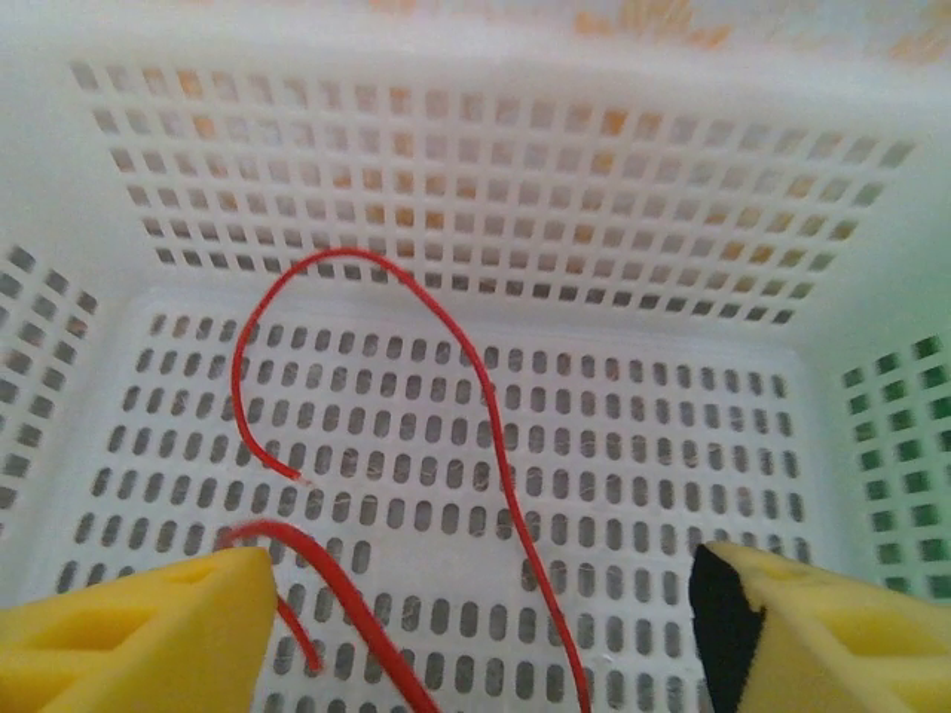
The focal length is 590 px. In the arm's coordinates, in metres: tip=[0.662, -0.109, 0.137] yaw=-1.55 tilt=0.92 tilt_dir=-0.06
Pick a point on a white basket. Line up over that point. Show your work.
White basket: at (448, 164)
Where the gripper would land: (449, 613)
Error right in the image ~ -0.004 m
Error up in the image ~ 0.129 m
Image right, in the arm's axes = (cos(yaw), sin(yaw)) = (cos(-1.55), sin(-1.55)) = (0.021, -1.000)
Image up, in the arm's axes = (-sin(yaw), cos(yaw)) = (1.000, 0.021)
Move = error right * image right + error up * image up = -0.004 * (0.021, -1.000) + 0.129 * (1.000, 0.021) = (0.129, 0.007) m
Target = tip + move = (0.662, -0.109) + (0.129, 0.007) = (0.791, -0.102) m
Distance to move = sqrt(0.129**2 + 0.007**2) = 0.129 m
Already lined up (within 0.02 m)? 0.129 >= 0.02, so no
